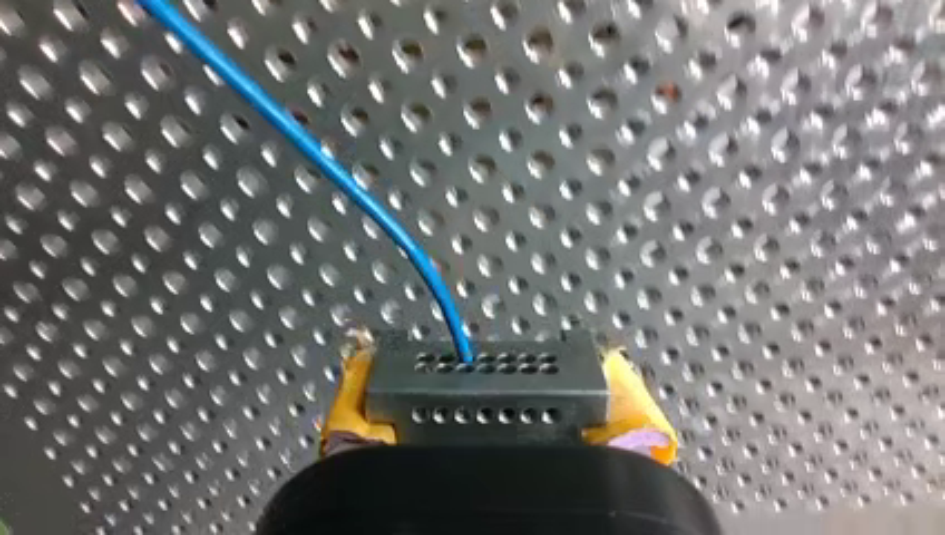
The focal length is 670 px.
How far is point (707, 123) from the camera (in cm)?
22.0
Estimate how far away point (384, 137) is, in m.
0.223
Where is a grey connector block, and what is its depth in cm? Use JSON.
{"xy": [522, 395], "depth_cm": 11.7}
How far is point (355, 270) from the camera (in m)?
0.254
